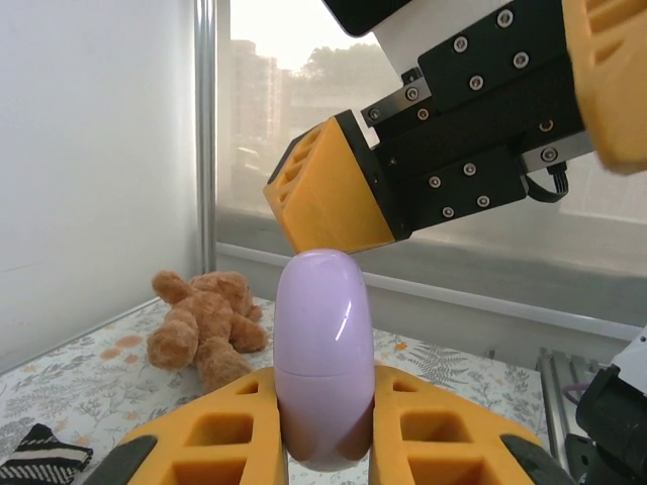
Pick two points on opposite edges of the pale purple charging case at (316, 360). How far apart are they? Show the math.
Actual size ≈ 1.9 cm
Endpoints: (274, 362), (373, 358)
Apparent size = √((373 - 274)² + (362 - 358)²) = 99 px
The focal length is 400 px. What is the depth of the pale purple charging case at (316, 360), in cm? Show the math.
Distance from the camera = focal length × actual size / apparent size = 400 × 1.9 / 99 = 7.7 cm
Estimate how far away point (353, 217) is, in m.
0.153
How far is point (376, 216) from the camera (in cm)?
16.7
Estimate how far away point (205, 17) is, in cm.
81.2
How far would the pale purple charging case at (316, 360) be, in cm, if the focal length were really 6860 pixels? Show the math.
Distance from the camera = focal length × actual size / apparent size = 6860 × 1.9 / 99 = 131.7 cm
